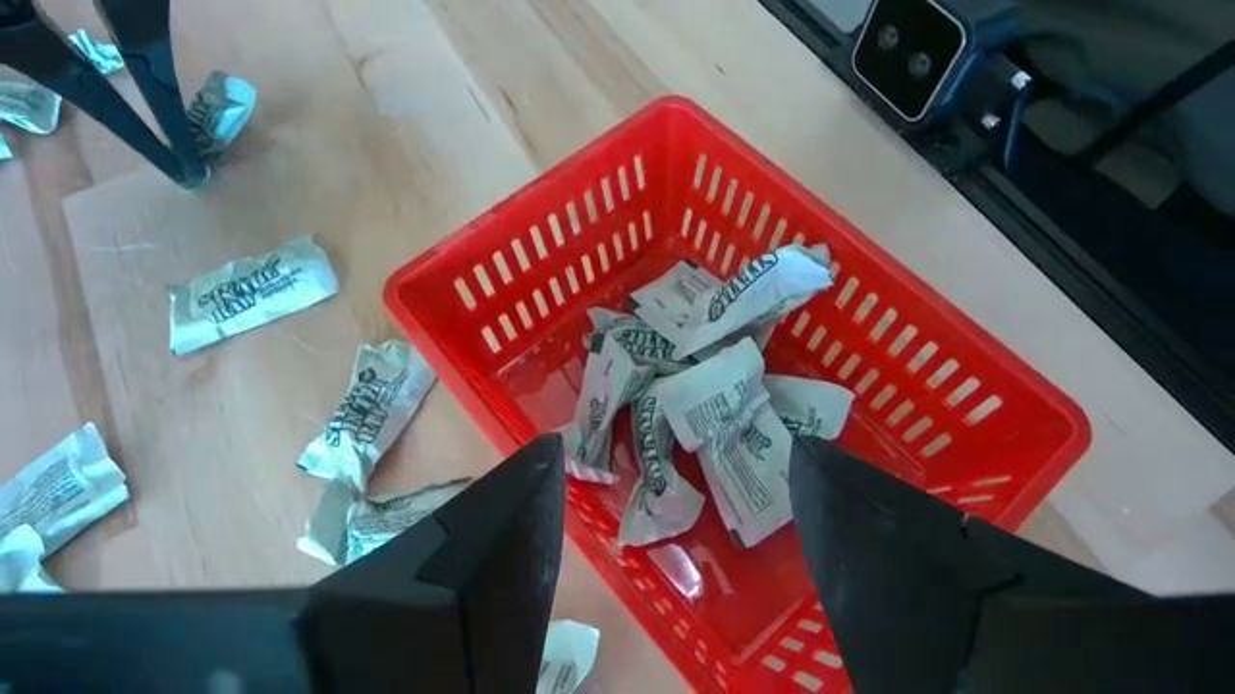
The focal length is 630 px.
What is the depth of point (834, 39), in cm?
28.6
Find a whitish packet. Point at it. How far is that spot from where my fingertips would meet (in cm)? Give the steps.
Where the fingertips would meet: at (681, 462), depth ≈ 11.0 cm
Whitish packet: at (263, 288), depth ≈ 23.2 cm
Ahead = object depth - fingertip depth = 23.2 - 11.0 = 12.2 cm
Right of the fingertips ≈ -14.5 cm
Down from the fingertips ≈ -4.3 cm
Distance = sqrt(ahead^2 + right^2 + down^2) = sqrt(12.2^2 + (-14.5)^2 + (-4.3)^2) = 19.4 cm
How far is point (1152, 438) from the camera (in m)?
0.204
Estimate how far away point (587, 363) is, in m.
0.201
